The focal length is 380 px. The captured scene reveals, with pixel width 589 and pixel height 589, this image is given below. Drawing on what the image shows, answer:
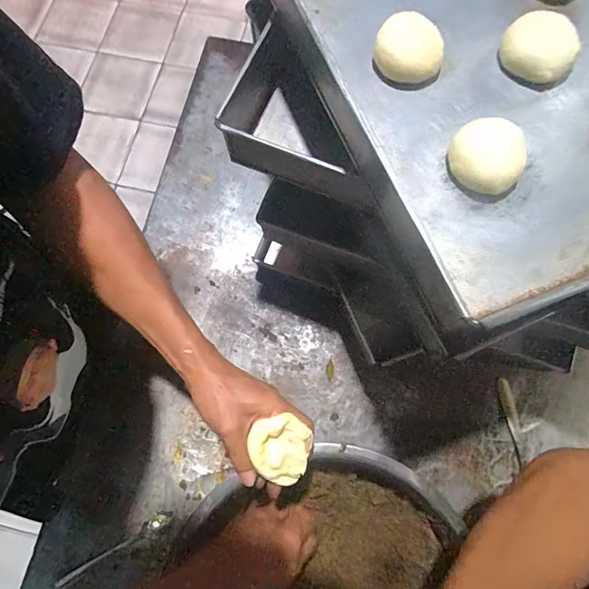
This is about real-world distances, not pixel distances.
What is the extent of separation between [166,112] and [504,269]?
1.645 meters

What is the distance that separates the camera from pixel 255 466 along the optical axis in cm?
36.8

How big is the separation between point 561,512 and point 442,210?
0.239 m

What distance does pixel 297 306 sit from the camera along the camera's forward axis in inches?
23.06

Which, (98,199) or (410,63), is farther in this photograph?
(98,199)

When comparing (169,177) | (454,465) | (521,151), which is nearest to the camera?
(521,151)

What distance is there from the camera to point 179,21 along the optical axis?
1674mm

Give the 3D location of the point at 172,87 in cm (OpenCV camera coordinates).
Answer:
(-50.6, -85.9, 156.0)

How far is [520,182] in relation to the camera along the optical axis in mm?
289

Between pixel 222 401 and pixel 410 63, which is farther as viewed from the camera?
pixel 222 401

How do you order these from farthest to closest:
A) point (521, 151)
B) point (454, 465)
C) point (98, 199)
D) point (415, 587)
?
point (454, 465) → point (415, 587) → point (98, 199) → point (521, 151)

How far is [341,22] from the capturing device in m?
0.548

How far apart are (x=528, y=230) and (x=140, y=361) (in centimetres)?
51.3

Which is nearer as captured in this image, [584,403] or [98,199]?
[98,199]

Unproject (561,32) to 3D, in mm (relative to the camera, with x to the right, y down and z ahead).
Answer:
(211, -207, 297)

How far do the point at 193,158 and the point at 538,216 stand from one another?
1.747 ft

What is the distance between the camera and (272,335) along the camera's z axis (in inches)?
22.65

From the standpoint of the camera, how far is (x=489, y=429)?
0.529 m

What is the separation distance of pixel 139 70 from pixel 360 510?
1811 millimetres

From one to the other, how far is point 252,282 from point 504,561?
44.2 centimetres

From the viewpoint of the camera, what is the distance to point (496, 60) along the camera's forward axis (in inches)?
12.47

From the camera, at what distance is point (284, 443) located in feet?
1.220

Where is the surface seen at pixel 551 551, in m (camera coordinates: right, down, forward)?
(0.189, 0.189, 0.281)
